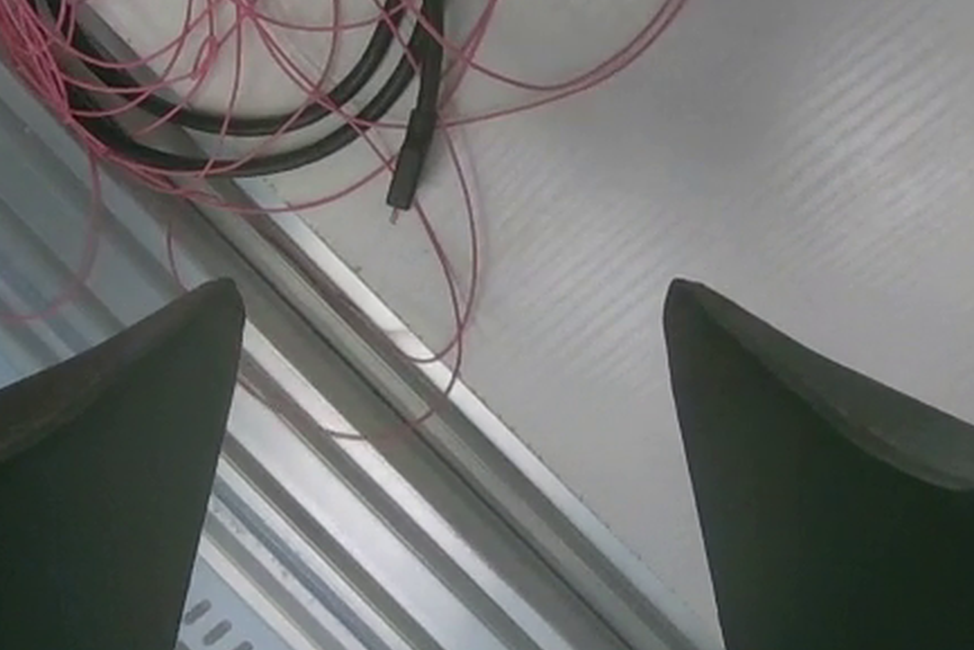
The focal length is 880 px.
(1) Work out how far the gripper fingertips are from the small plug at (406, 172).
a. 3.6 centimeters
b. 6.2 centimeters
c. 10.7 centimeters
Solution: c
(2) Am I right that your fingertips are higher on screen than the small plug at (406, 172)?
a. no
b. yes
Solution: a
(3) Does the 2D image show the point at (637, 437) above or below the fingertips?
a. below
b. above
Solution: a
